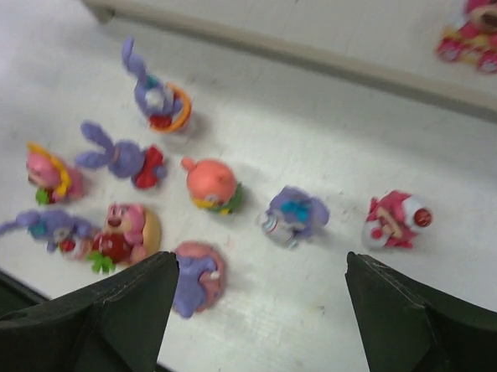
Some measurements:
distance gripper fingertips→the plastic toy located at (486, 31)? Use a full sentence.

Distance from the claw tips to the plastic toy located at (486, 31) is estimated at 197 millimetres.

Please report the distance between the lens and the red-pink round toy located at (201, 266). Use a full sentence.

The red-pink round toy located at (201, 266) sits 280 millimetres from the camera.

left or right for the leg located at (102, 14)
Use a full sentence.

Compared with the jaws, the leg located at (102, 14) is off to the left.

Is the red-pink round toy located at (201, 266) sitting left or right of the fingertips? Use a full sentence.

In this image, the red-pink round toy located at (201, 266) sits on the gripper's left.

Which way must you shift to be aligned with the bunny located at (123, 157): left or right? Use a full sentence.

To center on the bunny located at (123, 157), the arm must translate left.

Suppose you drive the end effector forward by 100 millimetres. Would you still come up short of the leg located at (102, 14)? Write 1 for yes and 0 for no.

1

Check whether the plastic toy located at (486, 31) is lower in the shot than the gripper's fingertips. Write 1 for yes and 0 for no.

0.

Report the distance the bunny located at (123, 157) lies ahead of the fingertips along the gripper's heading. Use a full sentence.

The gripper's remaining advance to be level with the bunny located at (123, 157) is 133 millimetres.

